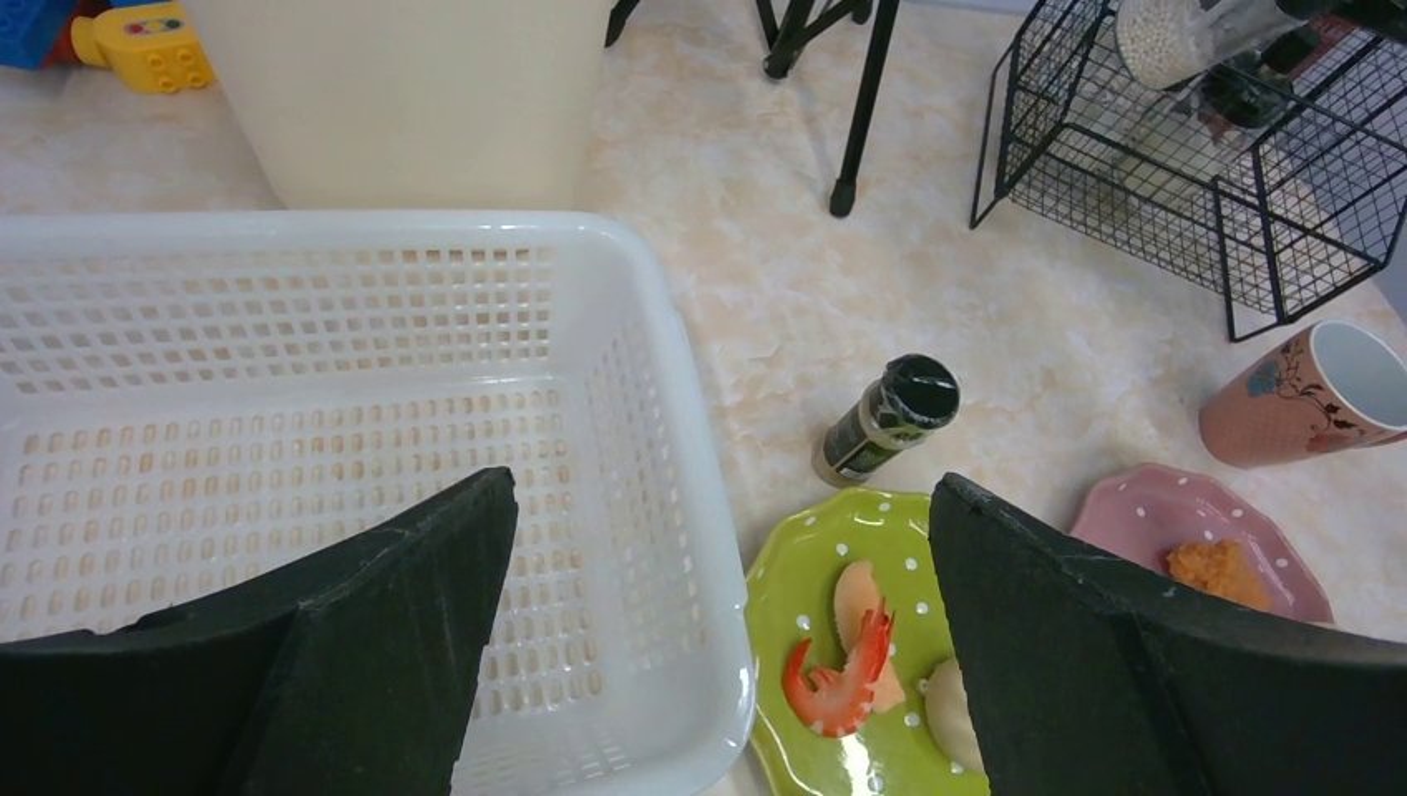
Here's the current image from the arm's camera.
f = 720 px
Prompt: Assuming x increases rightward, does the mug seen at (1316, 402) have a larger x-coordinate than the image's centre pixel?
Response: yes

Prompt: Looking at the front of a transparency of this image, is the mug seen at (1316, 402) on the right or left of the black-lidded jar seen at (906, 407)?
Response: right

